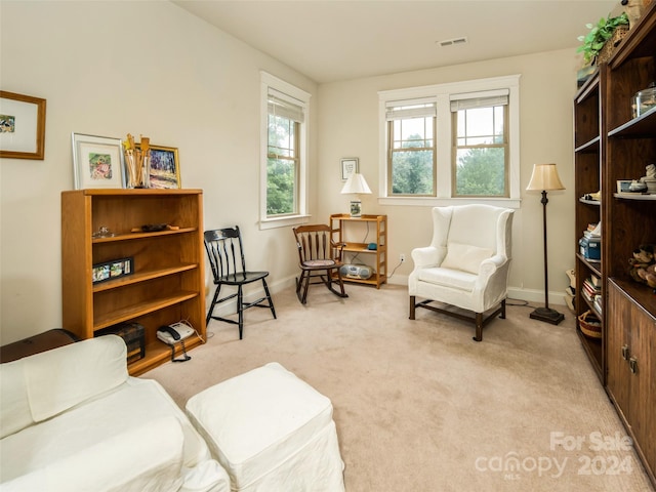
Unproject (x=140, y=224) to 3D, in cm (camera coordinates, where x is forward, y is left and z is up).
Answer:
(264, 138, 15)

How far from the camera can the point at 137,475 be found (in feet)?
2.63

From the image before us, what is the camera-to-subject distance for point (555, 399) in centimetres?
207

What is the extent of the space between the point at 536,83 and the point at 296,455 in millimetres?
4245

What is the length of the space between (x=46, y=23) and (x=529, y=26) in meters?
3.71

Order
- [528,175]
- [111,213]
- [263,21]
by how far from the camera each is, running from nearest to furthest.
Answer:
1. [111,213]
2. [263,21]
3. [528,175]

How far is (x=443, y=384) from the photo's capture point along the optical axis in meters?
2.24

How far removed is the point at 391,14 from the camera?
3.04 m

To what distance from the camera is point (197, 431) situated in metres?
1.27

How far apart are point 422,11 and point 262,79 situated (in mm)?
1734

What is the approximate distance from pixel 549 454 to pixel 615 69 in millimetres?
2025

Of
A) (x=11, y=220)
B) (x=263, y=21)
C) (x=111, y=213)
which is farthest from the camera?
(x=263, y=21)

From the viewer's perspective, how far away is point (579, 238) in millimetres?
2842

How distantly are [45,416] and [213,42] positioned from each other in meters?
3.16

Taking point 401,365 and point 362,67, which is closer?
point 401,365

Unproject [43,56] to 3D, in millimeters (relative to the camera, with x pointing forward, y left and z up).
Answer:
(2086, 1654, 1100)

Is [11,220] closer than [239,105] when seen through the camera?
Yes

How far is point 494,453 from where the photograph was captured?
1646 millimetres

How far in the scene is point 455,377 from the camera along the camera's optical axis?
2326mm

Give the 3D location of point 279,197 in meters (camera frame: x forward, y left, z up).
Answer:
(4.43, 0.60, 0.60)

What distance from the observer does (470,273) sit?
328 centimetres

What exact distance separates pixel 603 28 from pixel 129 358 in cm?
358

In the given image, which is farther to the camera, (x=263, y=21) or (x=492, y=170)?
(x=492, y=170)
